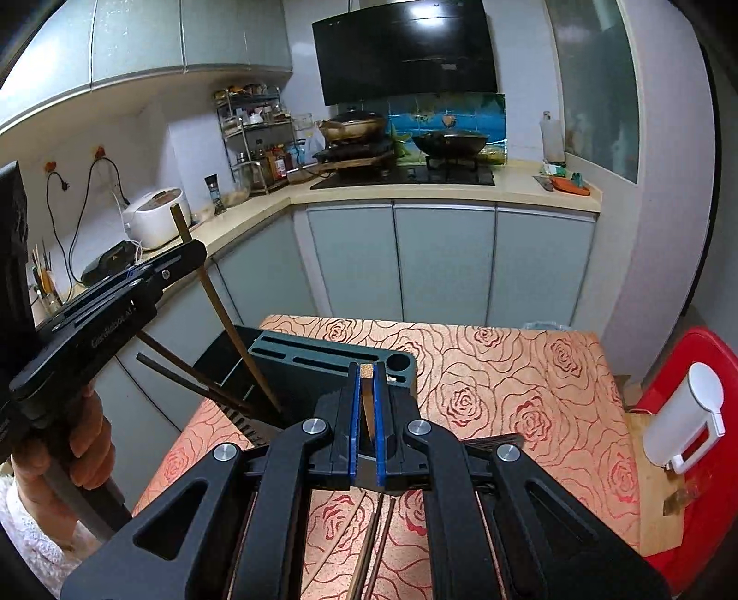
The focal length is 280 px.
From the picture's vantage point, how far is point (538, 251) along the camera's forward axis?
86.6cm

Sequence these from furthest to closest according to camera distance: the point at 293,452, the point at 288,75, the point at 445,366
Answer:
the point at 288,75, the point at 445,366, the point at 293,452

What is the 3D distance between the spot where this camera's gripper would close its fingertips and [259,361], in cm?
15.8

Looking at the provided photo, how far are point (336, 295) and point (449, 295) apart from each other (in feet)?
1.727

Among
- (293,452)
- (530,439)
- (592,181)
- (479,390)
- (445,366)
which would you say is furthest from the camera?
(592,181)

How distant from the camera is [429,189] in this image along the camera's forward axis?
893 millimetres

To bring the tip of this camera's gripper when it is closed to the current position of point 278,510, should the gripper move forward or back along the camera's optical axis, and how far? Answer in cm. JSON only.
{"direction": "back", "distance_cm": 8.4}

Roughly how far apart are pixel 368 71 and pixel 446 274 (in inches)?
40.80

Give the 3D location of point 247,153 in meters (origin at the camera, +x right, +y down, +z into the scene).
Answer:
(-0.583, -0.729, 1.166)

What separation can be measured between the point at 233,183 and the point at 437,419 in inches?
55.06

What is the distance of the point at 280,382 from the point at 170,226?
97.7cm

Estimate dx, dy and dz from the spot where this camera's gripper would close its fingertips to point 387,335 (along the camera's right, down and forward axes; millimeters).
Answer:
(34, 19, 356)

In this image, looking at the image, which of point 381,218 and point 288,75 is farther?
point 288,75

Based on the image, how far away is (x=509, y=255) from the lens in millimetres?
921

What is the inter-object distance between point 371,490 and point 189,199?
1252 mm

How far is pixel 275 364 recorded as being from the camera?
24.1 centimetres

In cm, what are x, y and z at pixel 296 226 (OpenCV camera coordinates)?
(-30.2, -32.9, 116.9)

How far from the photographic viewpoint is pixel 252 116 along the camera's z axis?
42.98 inches

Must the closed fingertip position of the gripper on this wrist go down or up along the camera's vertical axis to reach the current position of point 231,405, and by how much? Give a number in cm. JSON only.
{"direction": "down", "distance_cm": 5.9}

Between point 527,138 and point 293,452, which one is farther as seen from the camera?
point 527,138

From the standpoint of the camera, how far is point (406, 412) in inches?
3.43

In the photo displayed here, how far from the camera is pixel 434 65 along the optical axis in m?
0.918

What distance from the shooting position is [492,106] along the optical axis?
102.9 cm

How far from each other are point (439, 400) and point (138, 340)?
0.716 metres

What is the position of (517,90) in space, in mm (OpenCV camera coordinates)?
(720, -1015, 925)

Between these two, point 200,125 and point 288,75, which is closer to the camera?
point 200,125

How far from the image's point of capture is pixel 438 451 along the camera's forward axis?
0.216 ft
